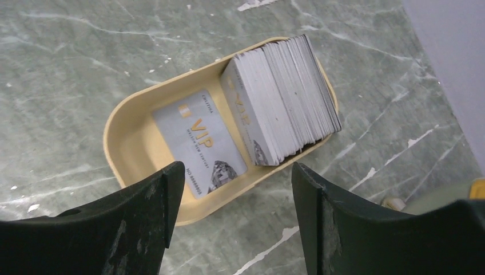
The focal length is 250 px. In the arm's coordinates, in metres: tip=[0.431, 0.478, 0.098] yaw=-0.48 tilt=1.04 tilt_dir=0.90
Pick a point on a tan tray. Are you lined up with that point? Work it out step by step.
Tan tray: at (136, 152)
Spot straight below the gripper: (214, 169)
Error right in the image ≈ -0.066 m
Error up in the image ≈ 0.013 m
Image right, in the arm's axes = (cos(yaw), sin(yaw)) = (cos(-0.48), sin(-0.48)) = (0.887, -0.462)
Image up, in the arm's axes = (-sin(yaw), cos(yaw)) = (0.462, 0.887)
Move = error right × image right + error up × image up = -0.066 × (0.887, -0.462) + 0.013 × (0.462, 0.887) = (-0.053, 0.042) m
New position = tip + move = (0.431, 0.478) + (-0.053, 0.042) = (0.378, 0.520) m
Distance to move = √((-0.053)² + 0.042²) = 0.068 m
Lined up (within 0.02 m)? 0.068 ≥ 0.02, so no
